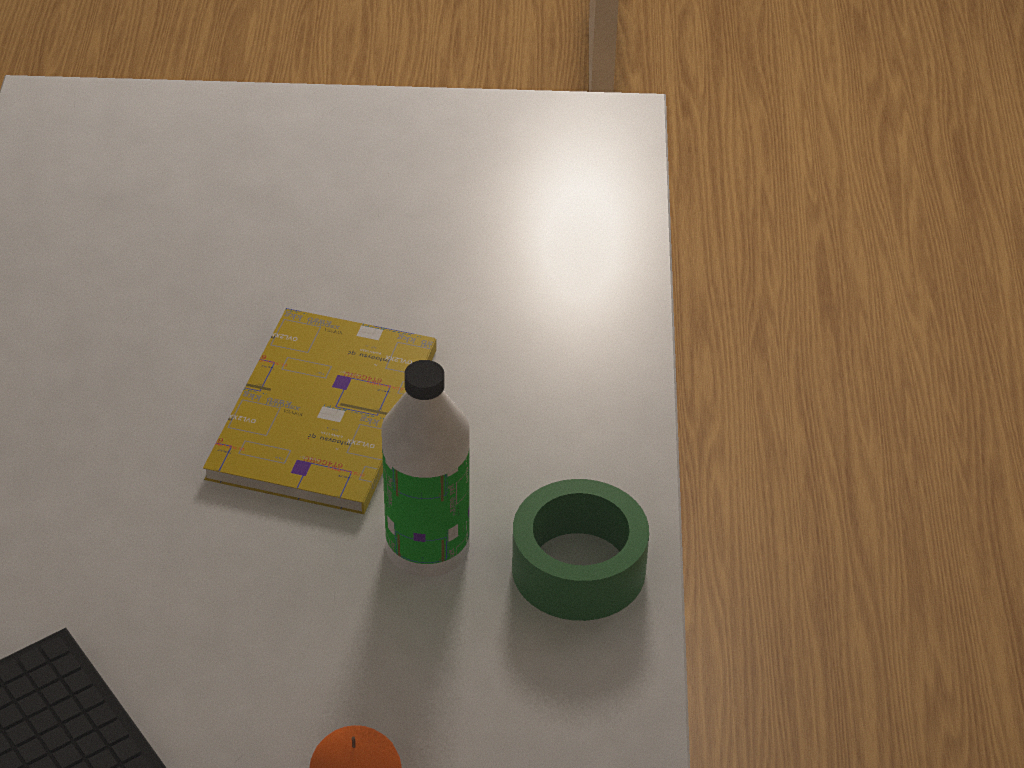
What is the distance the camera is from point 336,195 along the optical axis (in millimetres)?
2074

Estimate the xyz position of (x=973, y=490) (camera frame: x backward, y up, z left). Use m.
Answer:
(-2.712, -0.132, -0.574)

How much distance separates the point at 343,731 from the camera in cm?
155.6

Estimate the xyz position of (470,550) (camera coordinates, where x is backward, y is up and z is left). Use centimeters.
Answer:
(-175.6, -13.4, 3.3)

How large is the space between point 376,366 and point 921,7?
6.059 feet

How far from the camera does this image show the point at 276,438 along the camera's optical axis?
1822mm

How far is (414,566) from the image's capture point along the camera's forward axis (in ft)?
5.674

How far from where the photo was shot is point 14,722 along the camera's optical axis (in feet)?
5.273

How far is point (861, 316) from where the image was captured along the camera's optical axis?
2939 millimetres

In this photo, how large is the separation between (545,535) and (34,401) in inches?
18.25

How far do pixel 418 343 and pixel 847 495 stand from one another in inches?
37.59

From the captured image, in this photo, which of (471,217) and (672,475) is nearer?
(672,475)

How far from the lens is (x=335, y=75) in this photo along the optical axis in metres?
3.311

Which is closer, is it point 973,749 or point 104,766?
point 104,766

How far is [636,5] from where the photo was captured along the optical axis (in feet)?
11.333

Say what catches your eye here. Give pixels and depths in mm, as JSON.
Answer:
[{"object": "book", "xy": [317, 411], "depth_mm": 1846}]

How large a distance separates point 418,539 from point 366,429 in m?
0.159

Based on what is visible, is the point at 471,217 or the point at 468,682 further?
the point at 471,217
